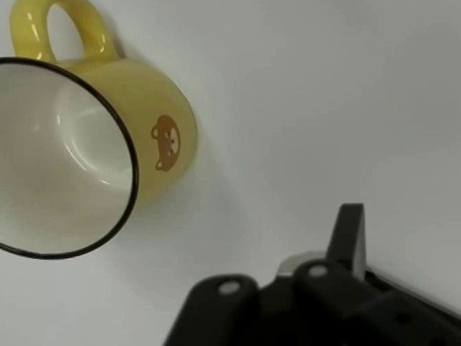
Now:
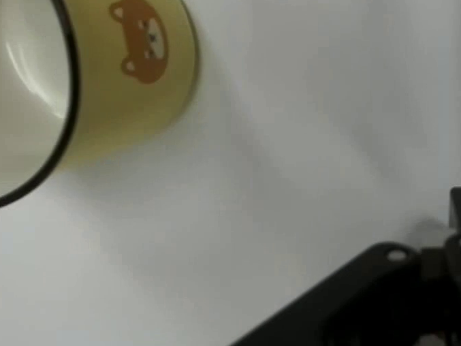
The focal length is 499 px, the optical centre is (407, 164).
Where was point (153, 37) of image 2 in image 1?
[173, 141]
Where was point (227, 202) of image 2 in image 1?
[210, 240]
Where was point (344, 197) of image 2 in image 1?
[295, 240]
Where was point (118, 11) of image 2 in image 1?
[155, 132]
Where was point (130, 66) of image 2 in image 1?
[160, 164]
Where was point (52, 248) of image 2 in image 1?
[75, 266]
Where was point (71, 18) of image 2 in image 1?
[135, 150]
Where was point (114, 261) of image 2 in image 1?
[122, 278]
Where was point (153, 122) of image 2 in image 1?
[166, 191]
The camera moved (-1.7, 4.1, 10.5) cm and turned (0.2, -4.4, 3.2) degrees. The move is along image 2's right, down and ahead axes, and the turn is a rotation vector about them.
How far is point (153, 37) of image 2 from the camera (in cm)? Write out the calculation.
In image 1: (173, 141)
Lens distortion: small
Corrected for the turn = (173, 141) rotated by (-0.2, 4.4, -3.2) degrees = (217, 155)
Shift in y = 155 - 37 = 118 px
Pixels from centre = 155 - 164 = -9 px
Depth = (focal length · move down - pixels from centre · move ahead) / shift = (499 · 4.1 - (-9) · 10.5) / 118 = (2045.9 - (-94.5)) / 118 = 2140.4 / 118 = 18.1 cm
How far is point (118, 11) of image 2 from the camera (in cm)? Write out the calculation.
In image 1: (155, 132)
Lens distortion: small
Corrected for the turn = (155, 132) rotated by (-0.2, 4.4, -3.2) degrees = (200, 147)
Shift in y = 147 - 11 = 136 px
Pixels from centre = 147 - 164 = -17 px
Depth = (focal length · move down - pixels from centre · move ahead) / shift = (499 · 4.1 - (-17) · 10.5) / 136 = (2045.9 - (-178.5)) / 136 = 2224.4 / 136 = 16.4 cm
